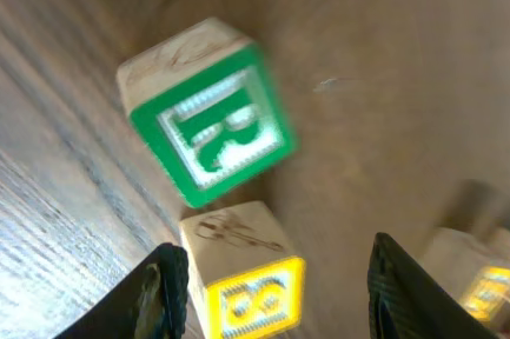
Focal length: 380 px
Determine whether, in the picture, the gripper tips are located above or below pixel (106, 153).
Below
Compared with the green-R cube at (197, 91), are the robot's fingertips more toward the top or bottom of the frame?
Bottom
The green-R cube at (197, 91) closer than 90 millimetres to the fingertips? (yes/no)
Yes
